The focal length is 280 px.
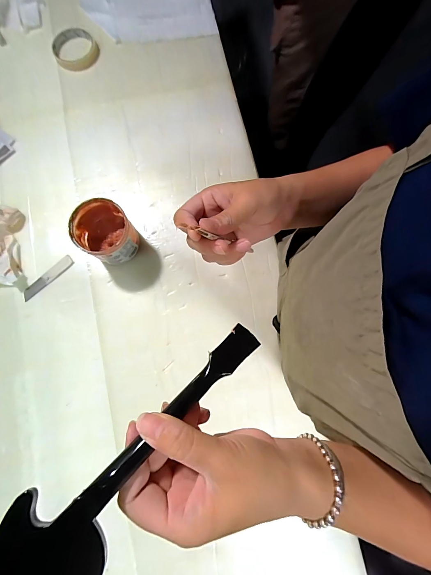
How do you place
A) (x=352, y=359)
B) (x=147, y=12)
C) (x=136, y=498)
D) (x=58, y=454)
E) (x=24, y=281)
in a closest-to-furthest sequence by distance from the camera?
1. (x=136, y=498)
2. (x=352, y=359)
3. (x=58, y=454)
4. (x=24, y=281)
5. (x=147, y=12)

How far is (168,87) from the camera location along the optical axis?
557mm

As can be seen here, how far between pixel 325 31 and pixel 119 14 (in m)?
0.416

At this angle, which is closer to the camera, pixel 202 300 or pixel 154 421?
pixel 154 421

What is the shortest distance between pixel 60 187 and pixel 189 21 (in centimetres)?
42.6

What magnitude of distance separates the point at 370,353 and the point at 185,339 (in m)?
0.332

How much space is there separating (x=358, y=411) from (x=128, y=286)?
39.4 cm

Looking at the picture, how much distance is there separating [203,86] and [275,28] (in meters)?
0.262

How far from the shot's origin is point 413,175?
186 millimetres

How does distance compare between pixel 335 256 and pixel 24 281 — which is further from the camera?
pixel 24 281

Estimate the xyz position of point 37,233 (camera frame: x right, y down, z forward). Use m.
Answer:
(-0.318, -0.096, 0.502)

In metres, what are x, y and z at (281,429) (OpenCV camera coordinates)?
(0.098, 0.209, 0.413)

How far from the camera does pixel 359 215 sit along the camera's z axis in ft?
0.679

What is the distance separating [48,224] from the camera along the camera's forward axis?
509 millimetres

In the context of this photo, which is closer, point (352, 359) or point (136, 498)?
point (136, 498)

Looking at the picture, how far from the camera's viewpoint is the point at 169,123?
0.550 m

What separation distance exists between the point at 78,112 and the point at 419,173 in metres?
0.599

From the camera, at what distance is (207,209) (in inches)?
10.40

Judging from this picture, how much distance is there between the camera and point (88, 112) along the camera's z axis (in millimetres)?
542

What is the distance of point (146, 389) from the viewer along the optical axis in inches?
17.84

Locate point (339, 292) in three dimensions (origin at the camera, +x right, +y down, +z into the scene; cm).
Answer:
(9.2, 0.3, 20.8)

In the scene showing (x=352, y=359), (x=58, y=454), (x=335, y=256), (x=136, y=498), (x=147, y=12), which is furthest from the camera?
(x=147, y=12)

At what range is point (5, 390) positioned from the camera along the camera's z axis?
452 mm
